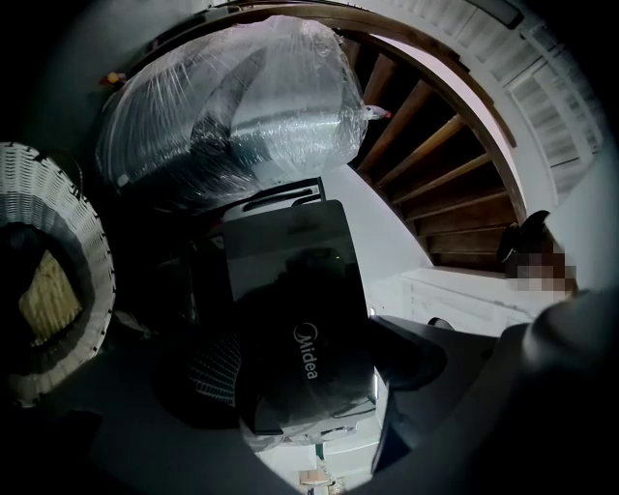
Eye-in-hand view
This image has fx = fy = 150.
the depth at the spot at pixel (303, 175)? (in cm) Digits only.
59
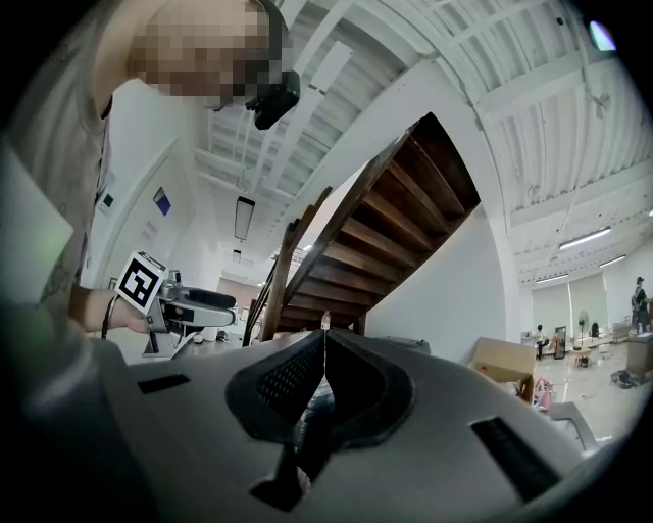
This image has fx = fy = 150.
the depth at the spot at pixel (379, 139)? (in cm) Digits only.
81
